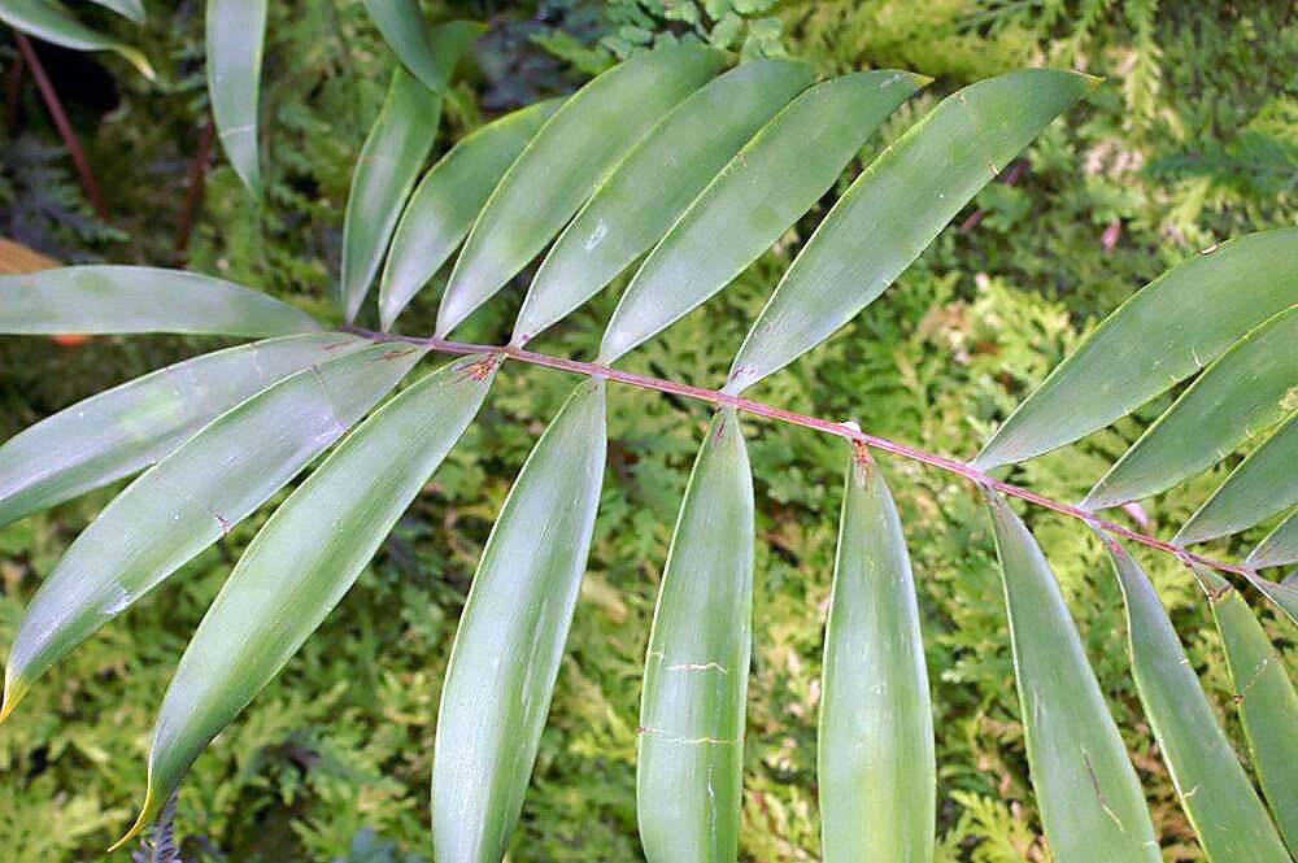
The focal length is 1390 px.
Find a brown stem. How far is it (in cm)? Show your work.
Position in the image: (808, 423)
Edges: (347, 326), (1249, 572)
Apparent size = √((1249 - 347)² + (572 - 326)²) = 935 px
Real size ≈ 23.7 cm
Distance = focal length × real size / apparent size = 1390 × 23.7 / 935 = 35.2 cm
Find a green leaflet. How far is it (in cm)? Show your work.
Position in the image: (305, 563)
Edges: (118, 844), (469, 357)
Apparent size = √((469 - 118)² + (844 - 357)²) = 600 px
Real size ≈ 14.6 cm
Distance = focal length × real size / apparent size = 1390 × 14.6 / 600 = 33.8 cm
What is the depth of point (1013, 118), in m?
0.352
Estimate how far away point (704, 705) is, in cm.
33.0
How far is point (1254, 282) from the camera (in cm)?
34.5
